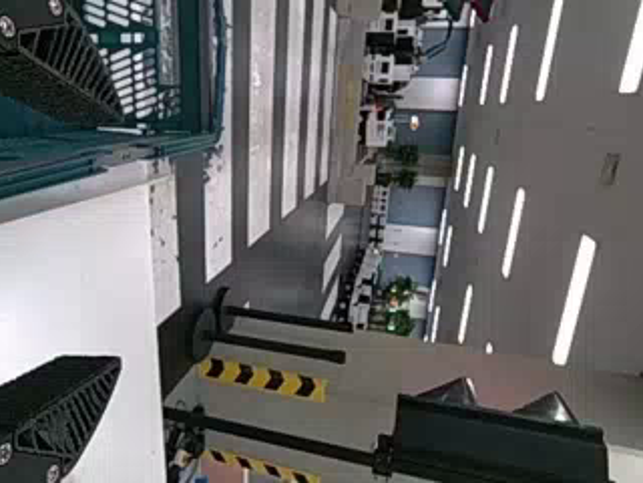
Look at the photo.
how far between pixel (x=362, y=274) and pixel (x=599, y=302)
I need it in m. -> 7.612 meters
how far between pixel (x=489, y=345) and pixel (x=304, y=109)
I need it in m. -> 4.507 meters
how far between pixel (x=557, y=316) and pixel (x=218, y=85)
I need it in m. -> 4.681 meters
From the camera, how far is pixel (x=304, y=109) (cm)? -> 456.1 centimeters
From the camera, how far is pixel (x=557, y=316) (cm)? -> 436.7 centimeters
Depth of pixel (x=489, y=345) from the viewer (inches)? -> 264.7 inches
